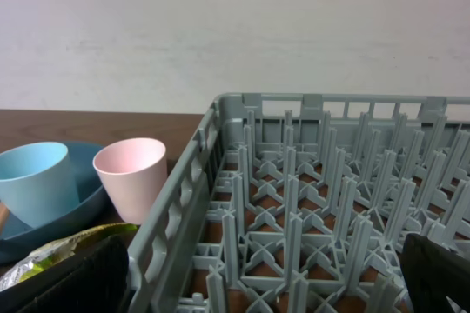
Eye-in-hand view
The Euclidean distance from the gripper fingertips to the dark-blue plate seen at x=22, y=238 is 11 in.
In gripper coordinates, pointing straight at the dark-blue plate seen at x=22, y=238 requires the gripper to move down.
